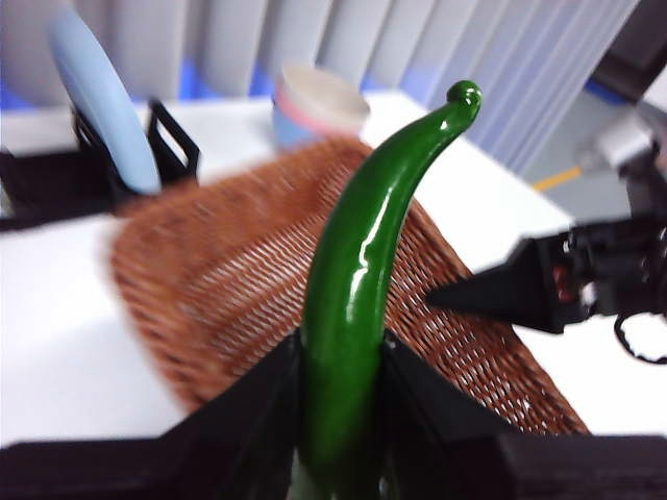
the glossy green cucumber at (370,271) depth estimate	11 cm
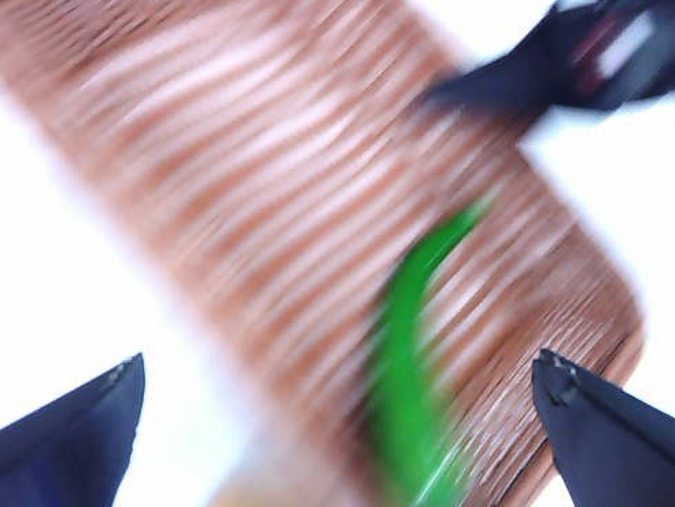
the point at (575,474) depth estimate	8 cm
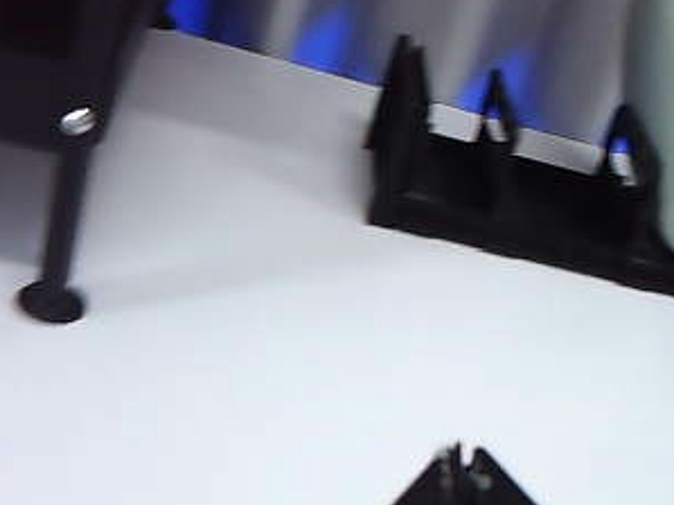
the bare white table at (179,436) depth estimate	41 cm
